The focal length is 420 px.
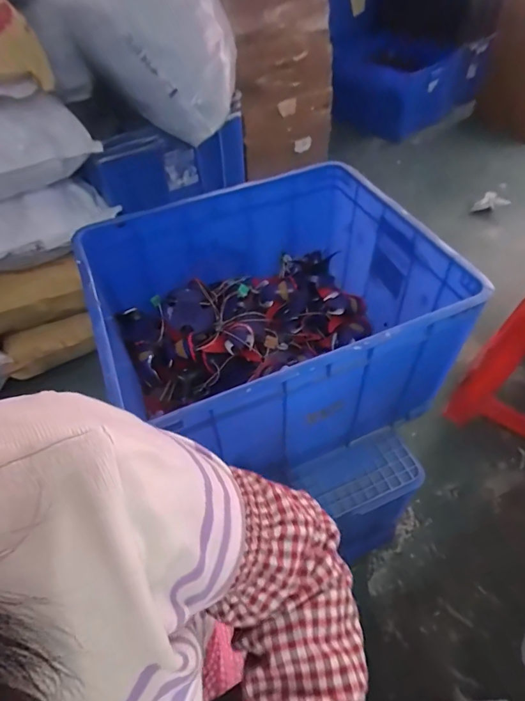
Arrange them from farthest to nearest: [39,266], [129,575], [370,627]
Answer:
1. [39,266]
2. [370,627]
3. [129,575]

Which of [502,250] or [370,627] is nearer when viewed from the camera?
[370,627]

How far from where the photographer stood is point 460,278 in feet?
2.258

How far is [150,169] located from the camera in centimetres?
113.8

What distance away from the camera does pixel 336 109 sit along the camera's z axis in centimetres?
209.9

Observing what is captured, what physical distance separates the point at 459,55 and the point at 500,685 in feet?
8.936

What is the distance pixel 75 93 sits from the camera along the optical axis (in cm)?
103.7

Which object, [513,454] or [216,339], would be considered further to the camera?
[513,454]

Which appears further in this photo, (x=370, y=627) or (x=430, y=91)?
(x=430, y=91)

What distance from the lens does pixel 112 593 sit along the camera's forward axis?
0.573 feet

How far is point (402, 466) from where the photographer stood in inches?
32.54

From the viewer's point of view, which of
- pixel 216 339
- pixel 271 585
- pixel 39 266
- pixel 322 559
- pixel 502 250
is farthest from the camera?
pixel 502 250

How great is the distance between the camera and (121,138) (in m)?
1.014

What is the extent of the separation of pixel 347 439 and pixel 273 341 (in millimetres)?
246

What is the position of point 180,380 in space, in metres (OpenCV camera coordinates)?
(-0.171, 0.062, 0.877)

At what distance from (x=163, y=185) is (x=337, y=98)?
1325 millimetres

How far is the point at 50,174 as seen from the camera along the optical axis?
1043 millimetres

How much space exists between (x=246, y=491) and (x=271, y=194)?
72.6 centimetres

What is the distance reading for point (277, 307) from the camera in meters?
0.929

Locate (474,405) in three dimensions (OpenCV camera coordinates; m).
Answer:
(0.589, 0.152, 1.168)

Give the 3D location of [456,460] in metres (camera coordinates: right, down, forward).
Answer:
(0.540, 0.305, 1.172)

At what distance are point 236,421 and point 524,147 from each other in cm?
235.1

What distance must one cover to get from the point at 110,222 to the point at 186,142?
17.19 inches
